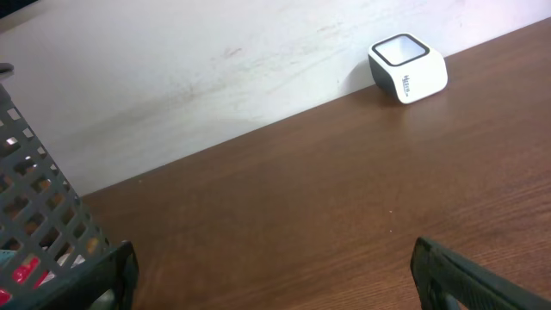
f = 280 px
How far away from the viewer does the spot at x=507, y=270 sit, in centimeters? 22.2 centimeters
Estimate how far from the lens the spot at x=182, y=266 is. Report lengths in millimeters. 362 millimeters
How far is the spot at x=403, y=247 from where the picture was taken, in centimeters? 27.2 centimeters
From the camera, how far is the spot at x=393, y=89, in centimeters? 48.5 centimeters
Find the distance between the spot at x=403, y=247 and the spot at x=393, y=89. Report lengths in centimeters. 30.7 centimeters
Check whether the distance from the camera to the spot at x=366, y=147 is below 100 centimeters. Yes
